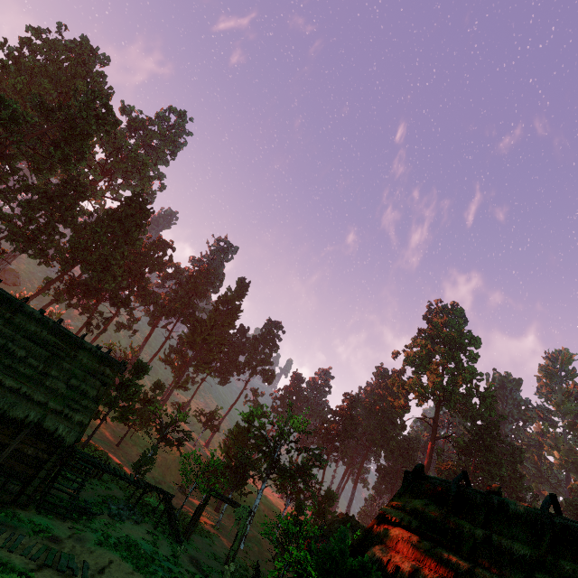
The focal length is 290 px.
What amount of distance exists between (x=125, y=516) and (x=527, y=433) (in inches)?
3651

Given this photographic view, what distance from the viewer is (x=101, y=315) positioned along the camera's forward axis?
144 feet

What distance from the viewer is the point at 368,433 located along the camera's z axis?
227 feet

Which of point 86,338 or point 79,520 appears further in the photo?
point 86,338

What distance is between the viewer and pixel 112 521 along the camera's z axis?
55.0 ft

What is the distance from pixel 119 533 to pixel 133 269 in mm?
40505

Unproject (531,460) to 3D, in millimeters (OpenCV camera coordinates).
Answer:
(62458, 44081, 74438)

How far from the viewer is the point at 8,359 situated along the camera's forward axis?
15383 millimetres

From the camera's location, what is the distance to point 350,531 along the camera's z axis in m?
19.4

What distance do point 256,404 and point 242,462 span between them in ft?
96.1

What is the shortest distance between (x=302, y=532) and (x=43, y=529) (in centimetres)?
1387

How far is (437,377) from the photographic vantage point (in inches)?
2095

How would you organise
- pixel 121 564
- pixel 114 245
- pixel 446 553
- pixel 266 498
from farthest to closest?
1. pixel 266 498
2. pixel 114 245
3. pixel 121 564
4. pixel 446 553

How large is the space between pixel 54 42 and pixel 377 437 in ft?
330

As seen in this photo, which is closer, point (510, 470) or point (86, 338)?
point (510, 470)

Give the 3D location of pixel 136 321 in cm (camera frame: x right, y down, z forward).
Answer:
(-2666, 577, 5062)

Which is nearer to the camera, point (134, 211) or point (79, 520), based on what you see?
point (79, 520)

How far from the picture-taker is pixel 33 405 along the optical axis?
14914 millimetres

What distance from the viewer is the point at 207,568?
61.8ft

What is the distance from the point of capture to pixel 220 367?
189 feet

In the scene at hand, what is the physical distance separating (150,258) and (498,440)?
72.1 metres

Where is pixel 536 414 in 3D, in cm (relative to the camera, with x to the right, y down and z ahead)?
(6535, 3321, 7619)

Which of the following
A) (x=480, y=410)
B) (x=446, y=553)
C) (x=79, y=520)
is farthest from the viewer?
(x=480, y=410)
